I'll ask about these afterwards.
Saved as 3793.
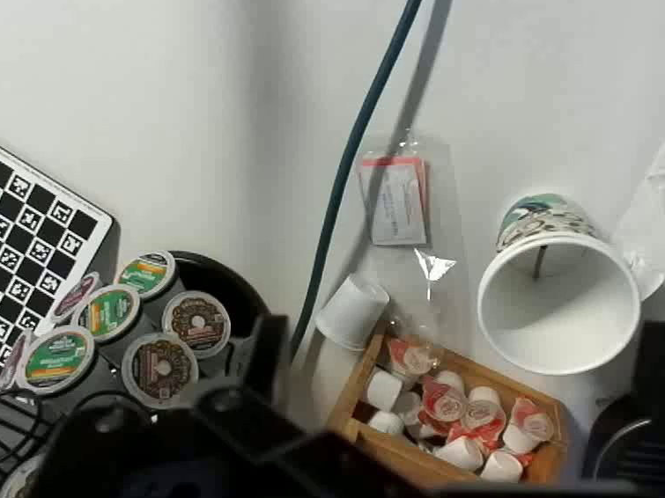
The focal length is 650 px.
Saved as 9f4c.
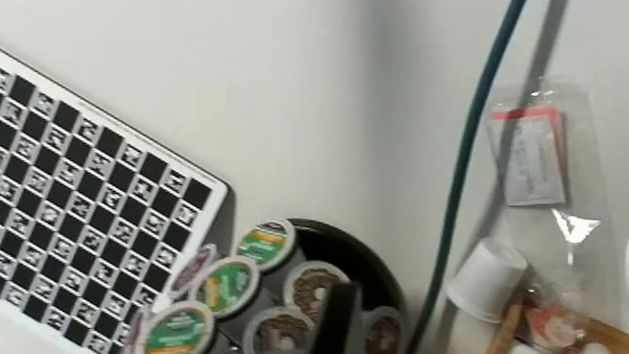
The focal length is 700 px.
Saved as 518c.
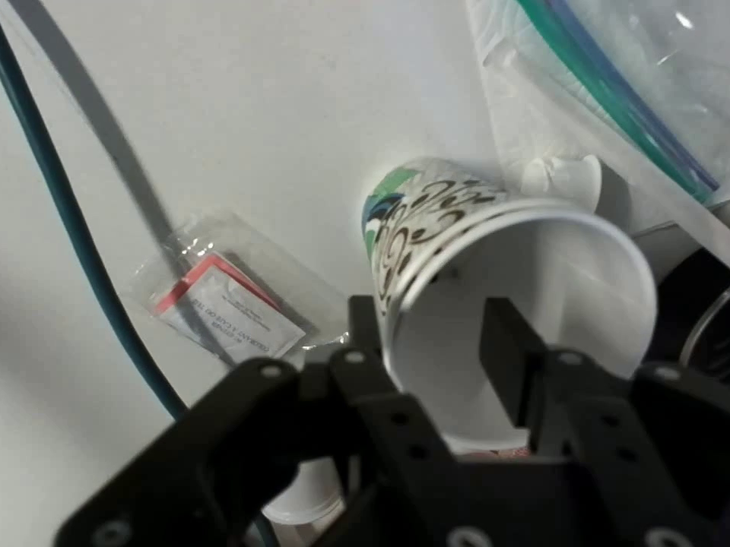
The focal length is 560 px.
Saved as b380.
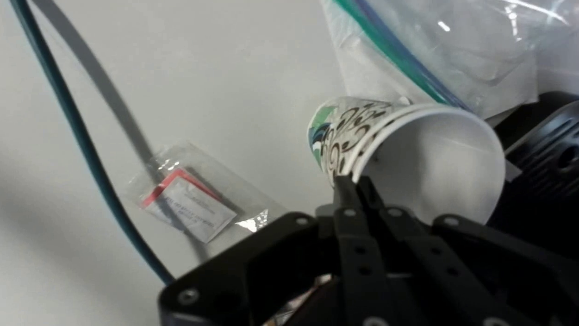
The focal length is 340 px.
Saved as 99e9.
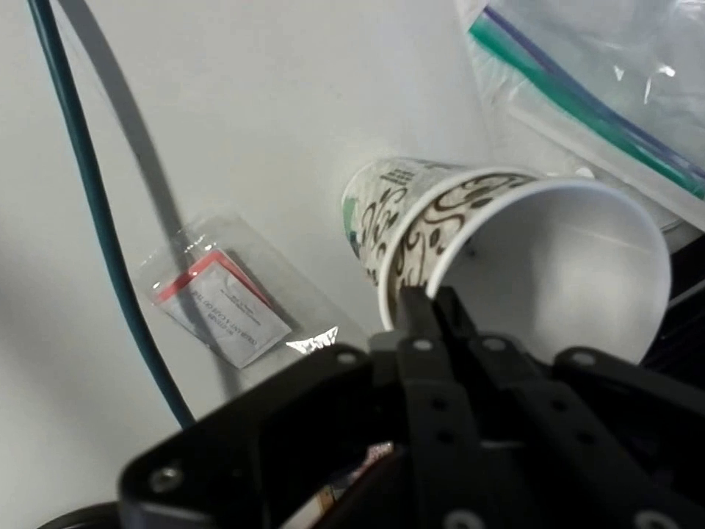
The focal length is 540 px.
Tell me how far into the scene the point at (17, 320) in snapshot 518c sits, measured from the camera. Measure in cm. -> approximately 27.0 centimeters
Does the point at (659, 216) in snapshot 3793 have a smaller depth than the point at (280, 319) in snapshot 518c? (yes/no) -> no
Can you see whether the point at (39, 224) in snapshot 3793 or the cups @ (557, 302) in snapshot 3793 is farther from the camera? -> the point at (39, 224) in snapshot 3793
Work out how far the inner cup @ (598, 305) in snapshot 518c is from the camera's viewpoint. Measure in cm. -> approximately 20.0 centimeters
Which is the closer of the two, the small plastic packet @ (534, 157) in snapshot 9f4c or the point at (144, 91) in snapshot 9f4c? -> the small plastic packet @ (534, 157) in snapshot 9f4c
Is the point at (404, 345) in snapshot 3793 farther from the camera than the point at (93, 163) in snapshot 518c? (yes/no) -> yes
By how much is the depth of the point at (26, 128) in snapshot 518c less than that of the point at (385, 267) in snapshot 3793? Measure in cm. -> 30.0 centimeters
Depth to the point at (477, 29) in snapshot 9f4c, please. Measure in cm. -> approximately 45.5 centimeters
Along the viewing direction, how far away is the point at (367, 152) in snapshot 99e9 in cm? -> approximately 29.5 centimeters
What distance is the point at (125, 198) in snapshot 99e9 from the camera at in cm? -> approximately 27.4 centimeters
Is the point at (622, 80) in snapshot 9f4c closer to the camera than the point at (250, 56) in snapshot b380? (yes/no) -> no
